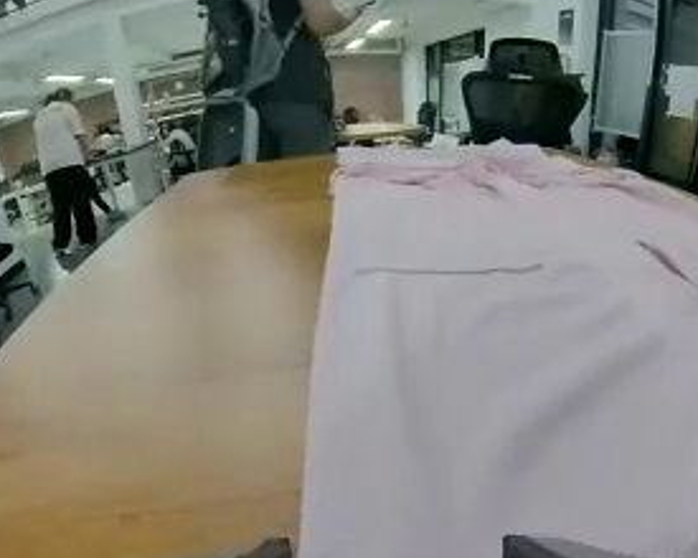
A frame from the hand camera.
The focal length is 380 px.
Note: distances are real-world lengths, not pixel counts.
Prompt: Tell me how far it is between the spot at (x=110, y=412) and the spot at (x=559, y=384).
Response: 22.7 cm.

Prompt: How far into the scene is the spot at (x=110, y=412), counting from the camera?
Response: 17.8 cm.

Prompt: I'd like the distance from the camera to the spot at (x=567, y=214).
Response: 39.4 cm.

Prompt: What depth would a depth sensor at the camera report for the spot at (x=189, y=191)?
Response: 71.5 cm.

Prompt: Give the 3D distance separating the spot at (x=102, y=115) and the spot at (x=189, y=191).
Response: 593.8 cm.

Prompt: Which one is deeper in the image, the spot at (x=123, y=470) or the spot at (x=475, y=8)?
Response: The spot at (x=475, y=8).

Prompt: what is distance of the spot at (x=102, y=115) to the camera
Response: 511.3 cm.

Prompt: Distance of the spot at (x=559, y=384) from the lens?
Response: 15.7 cm.

